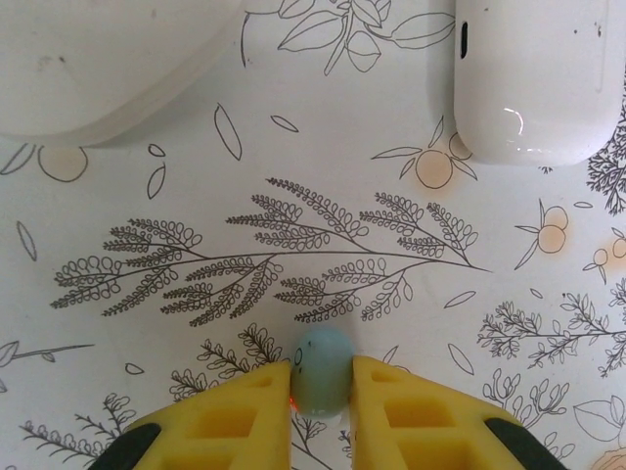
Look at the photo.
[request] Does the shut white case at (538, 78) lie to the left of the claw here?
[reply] No
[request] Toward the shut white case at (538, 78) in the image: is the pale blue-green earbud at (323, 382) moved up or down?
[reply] up
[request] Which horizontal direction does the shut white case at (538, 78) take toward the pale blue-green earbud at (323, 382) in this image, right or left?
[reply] left
